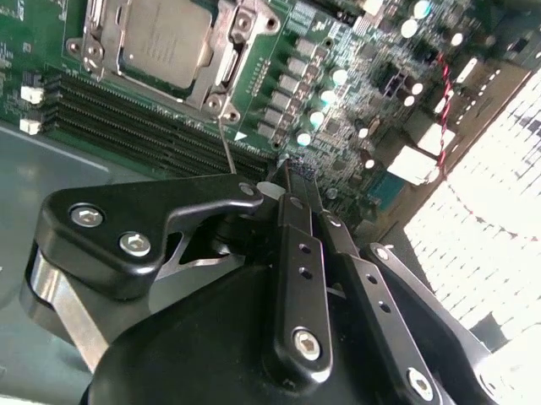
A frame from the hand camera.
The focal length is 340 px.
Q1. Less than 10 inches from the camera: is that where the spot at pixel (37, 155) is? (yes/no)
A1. yes

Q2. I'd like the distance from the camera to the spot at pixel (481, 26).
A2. 7 inches

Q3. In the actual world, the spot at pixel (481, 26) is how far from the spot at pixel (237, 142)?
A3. 6 inches

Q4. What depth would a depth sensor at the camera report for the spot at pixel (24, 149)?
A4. 8 inches

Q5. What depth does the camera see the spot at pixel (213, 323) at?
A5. 3 inches

